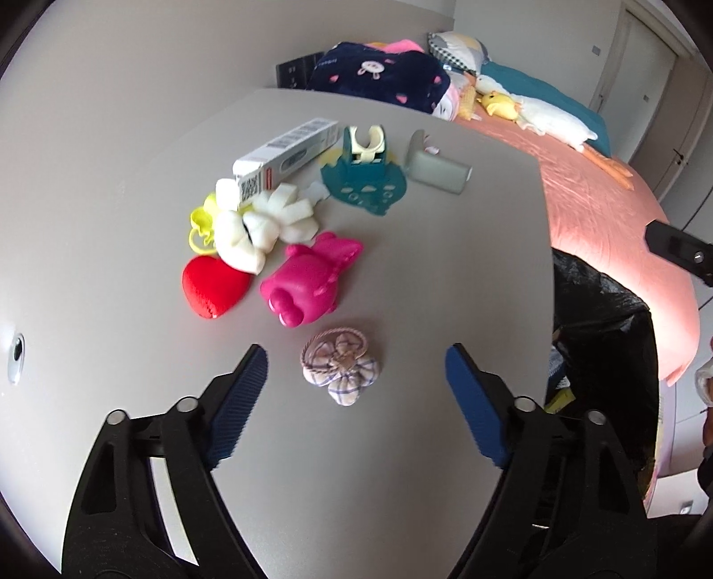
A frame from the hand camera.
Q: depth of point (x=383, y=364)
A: 15.5cm.
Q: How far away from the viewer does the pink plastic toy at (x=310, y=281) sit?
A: 13.8cm.
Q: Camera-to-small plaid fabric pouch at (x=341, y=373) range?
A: 13.8cm.
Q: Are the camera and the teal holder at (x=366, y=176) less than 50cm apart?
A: Yes.
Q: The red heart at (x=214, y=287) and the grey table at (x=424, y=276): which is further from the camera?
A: The grey table.
